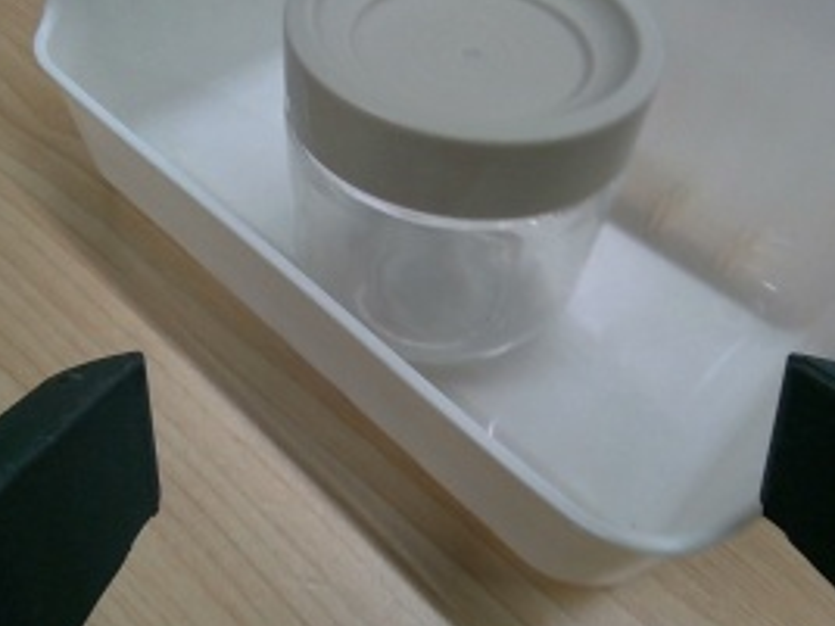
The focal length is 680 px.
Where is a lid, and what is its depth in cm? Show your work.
Location: (468, 73)
Edge pixels: (288, 93), (649, 93)
Size in the image = 649 - 288 = 361 px
Actual size: about 7.1 cm
Distance = focal length * actual size / size in the image = 680 * 7.1 / 361 = 13.4 cm
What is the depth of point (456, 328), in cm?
17.7
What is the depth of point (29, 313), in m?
0.201
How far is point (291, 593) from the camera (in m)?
0.159
